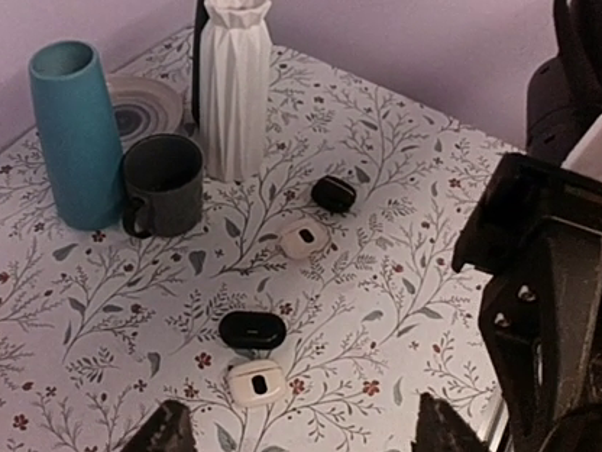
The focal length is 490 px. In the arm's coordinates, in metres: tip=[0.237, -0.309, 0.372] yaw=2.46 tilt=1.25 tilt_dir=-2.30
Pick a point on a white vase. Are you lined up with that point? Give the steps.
White vase: pixel (236, 35)
Spot straight below the gripper: below the image
Offset right in the image ≈ -0.051 m
Offset up in the image ≈ 0.416 m
Image right, in the arm's axes = (cos(yaw), sin(yaw)) = (cos(2.46), sin(2.46)) = (-0.777, 0.630)
Image up, in the arm's axes = (-sin(yaw), cos(yaw)) = (-0.630, -0.777)
Move = offset right × image right + offset up × image up = -0.051 × (-0.777, 0.630) + 0.416 × (-0.630, -0.777) = (-0.222, -0.355) m
New position = tip + move = (0.237, -0.309) + (-0.222, -0.355) = (0.015, -0.664) m
Length of the move = √((-0.222)² + (-0.355)²) = 0.419 m
Lined up (within 0.02 m)? 0.419 ≥ 0.02, so no
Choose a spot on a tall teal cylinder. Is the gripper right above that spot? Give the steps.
Tall teal cylinder: pixel (74, 118)
Spot straight below the gripper: below the image
Offset right in the image ≈ -0.197 m
Offset up in the image ≈ 0.318 m
Image right, in the arm's axes = (cos(yaw), sin(yaw)) = (cos(2.46), sin(2.46)) = (-0.777, 0.630)
Image up, in the arm's axes = (-sin(yaw), cos(yaw)) = (-0.630, -0.777)
Move = offset right × image right + offset up × image up = -0.197 × (-0.777, 0.630) + 0.318 × (-0.630, -0.777) = (-0.047, -0.371) m
New position = tip + move = (0.237, -0.309) + (-0.047, -0.371) = (0.190, -0.680) m
Length of the move = √((-0.047)² + (-0.371)²) = 0.374 m
Lined up (within 0.02 m)? 0.374 ≥ 0.02, so no
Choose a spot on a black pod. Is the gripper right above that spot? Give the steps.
Black pod: pixel (242, 331)
Spot straight below the gripper: below the image
Offset right in the image ≈ -0.020 m
Offset up in the image ≈ 0.194 m
Image right, in the arm's axes = (cos(yaw), sin(yaw)) = (cos(2.46), sin(2.46)) = (-0.777, 0.630)
Image up, in the arm's axes = (-sin(yaw), cos(yaw)) = (-0.630, -0.777)
Move = offset right × image right + offset up × image up = -0.020 × (-0.777, 0.630) + 0.194 × (-0.630, -0.777) = (-0.107, -0.163) m
New position = tip + move = (0.237, -0.309) + (-0.107, -0.163) = (0.130, -0.472) m
Length of the move = √((-0.107)² + (-0.163)²) = 0.195 m
Lined up (within 0.02 m)? 0.195 ≥ 0.02, so no
